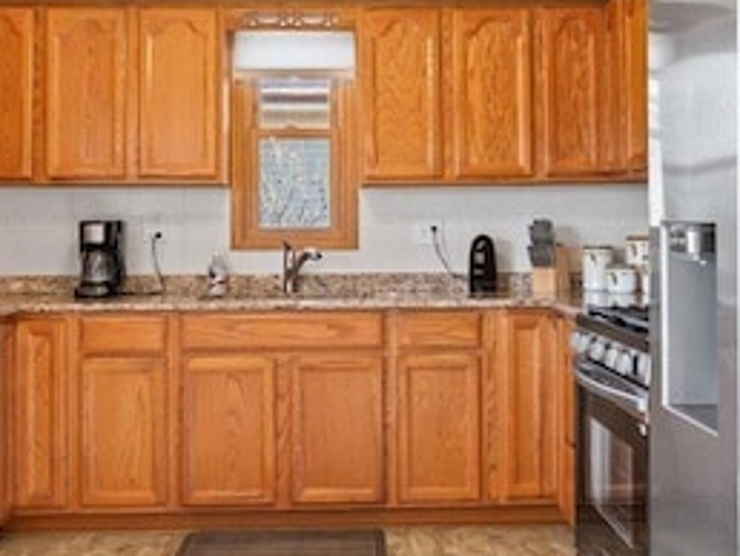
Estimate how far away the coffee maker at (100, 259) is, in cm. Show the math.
Edges: (99, 218), (99, 299)
True span ≈ 36.1 cm
Span in pixels = 299 − 218 = 81 px
Focal length ≈ 960 px
Distance from the camera = focal length × true span ÷ span in pixels = 960 × 36.1 ÷ 81 = 427.9 cm
